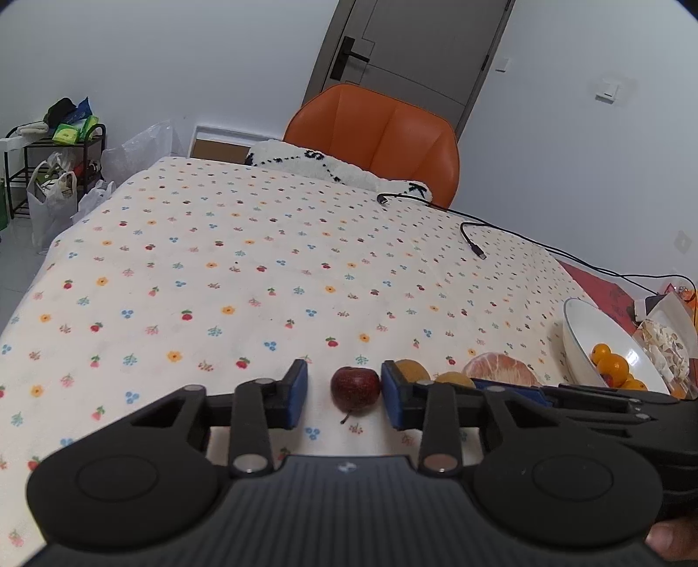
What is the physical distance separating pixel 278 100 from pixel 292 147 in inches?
32.64

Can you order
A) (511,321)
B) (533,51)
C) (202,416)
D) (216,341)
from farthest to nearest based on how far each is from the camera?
(533,51) > (511,321) > (216,341) > (202,416)

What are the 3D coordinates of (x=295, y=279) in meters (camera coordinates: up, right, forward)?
(0.009, -0.038, 0.234)

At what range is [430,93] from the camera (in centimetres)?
141.7

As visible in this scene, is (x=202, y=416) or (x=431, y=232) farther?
(x=431, y=232)

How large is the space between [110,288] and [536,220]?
1.327m

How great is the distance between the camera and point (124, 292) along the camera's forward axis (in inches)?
6.47

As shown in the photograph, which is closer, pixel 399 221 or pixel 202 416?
pixel 202 416

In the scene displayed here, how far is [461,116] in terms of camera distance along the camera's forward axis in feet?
4.986

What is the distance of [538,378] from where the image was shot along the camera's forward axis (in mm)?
231

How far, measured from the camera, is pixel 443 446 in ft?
0.218

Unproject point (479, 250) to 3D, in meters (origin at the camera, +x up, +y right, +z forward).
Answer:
(0.055, 0.175, 0.406)

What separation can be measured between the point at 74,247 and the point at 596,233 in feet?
4.069

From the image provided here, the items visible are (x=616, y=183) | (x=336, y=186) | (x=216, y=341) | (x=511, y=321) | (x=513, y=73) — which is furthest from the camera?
(x=513, y=73)

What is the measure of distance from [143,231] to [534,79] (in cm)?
160.6

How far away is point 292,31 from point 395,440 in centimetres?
160.8

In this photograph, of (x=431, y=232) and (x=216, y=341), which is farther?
(x=431, y=232)

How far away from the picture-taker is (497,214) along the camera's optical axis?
1.312 m

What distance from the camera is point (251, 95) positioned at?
1273 millimetres

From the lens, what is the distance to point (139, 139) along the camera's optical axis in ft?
3.427

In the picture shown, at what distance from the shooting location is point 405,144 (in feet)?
2.636

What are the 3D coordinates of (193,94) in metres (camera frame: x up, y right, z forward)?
(0.922, -0.719, 1.193)

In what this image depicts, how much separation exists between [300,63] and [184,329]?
1.521 meters
